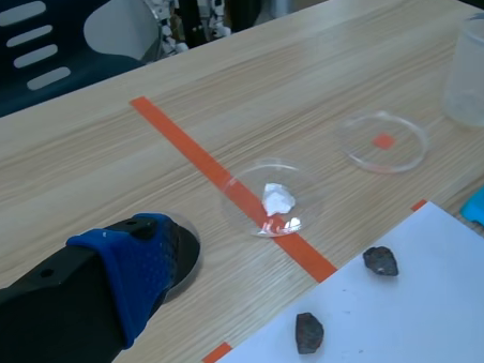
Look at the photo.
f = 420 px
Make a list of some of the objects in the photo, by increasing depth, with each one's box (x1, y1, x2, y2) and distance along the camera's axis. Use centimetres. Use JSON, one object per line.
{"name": "dark rock", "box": [296, 313, 324, 354], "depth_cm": 28.0}
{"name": "dark rock", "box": [363, 246, 398, 276], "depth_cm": 32.2}
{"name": "clear petri dish", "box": [156, 211, 202, 303], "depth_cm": 34.3}
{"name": "crumpled white paper", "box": [262, 183, 296, 216], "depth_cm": 36.6}
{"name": "clear petri dish", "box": [223, 158, 323, 238], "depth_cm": 38.1}
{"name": "clear petri dish", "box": [336, 111, 428, 173], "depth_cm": 44.4}

